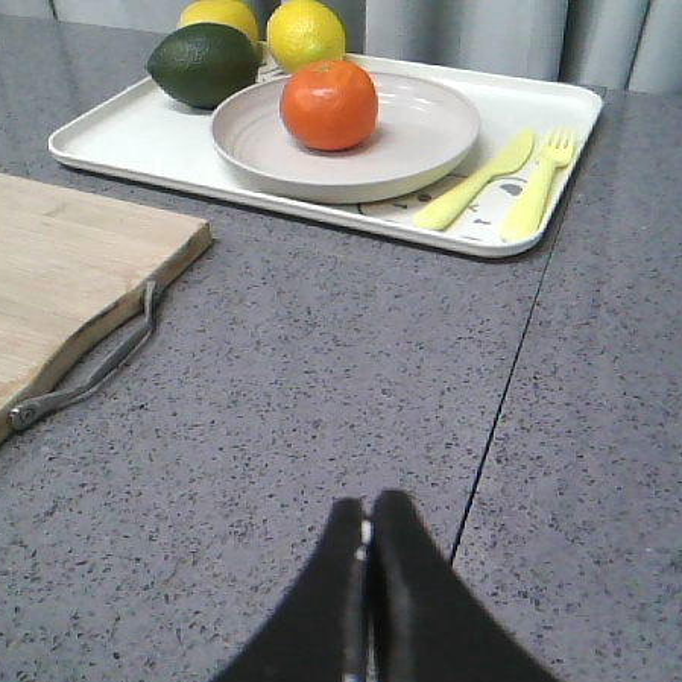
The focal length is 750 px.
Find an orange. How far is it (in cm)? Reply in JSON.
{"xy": [328, 102], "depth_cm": 52.4}
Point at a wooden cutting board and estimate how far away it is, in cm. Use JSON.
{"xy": [11, 272], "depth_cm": 43.0}
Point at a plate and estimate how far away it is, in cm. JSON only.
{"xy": [426, 132], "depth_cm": 58.6}
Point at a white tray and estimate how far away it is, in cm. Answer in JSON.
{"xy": [143, 137], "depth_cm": 59.3}
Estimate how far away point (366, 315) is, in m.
0.421
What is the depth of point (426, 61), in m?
0.736
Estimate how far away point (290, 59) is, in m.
0.638
